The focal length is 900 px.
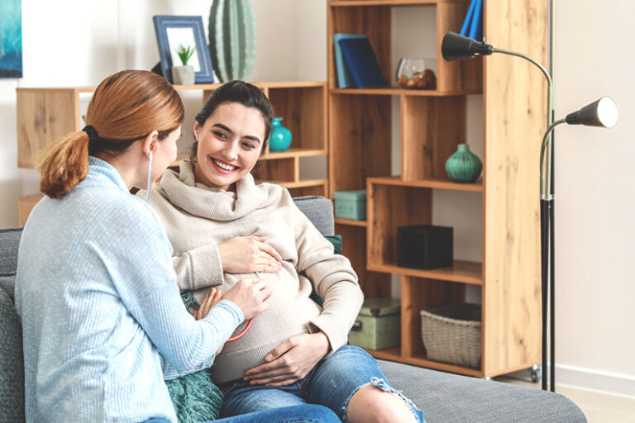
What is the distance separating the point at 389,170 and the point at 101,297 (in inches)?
117

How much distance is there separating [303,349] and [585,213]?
1.97 metres

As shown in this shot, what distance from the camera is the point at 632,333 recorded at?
3.64 meters

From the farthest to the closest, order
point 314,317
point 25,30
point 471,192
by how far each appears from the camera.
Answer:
1. point 471,192
2. point 25,30
3. point 314,317

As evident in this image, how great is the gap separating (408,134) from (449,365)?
1009 millimetres

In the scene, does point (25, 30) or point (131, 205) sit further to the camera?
point (25, 30)

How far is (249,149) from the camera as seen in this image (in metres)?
2.34

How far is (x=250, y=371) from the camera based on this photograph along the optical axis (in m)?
2.14

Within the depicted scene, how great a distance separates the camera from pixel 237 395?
7.00 feet

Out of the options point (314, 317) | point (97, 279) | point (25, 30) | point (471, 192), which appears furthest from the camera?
point (471, 192)

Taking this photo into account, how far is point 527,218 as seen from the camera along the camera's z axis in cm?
375

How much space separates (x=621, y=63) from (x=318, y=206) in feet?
5.40

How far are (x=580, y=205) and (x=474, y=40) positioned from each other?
892 mm

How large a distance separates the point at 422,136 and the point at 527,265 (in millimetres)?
728

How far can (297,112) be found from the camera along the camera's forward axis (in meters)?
4.41

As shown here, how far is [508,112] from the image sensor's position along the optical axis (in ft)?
11.8

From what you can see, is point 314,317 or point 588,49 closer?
point 314,317

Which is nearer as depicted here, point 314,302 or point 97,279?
point 97,279

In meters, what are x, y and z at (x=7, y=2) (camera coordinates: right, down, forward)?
(-1.17, -0.79, 3.39)

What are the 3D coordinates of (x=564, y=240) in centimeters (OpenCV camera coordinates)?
(104, 12, 378)

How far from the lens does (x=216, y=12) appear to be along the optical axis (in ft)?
12.9

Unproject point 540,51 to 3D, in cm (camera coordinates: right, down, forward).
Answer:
(93, -66, 372)

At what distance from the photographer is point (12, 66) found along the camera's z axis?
3.45 m
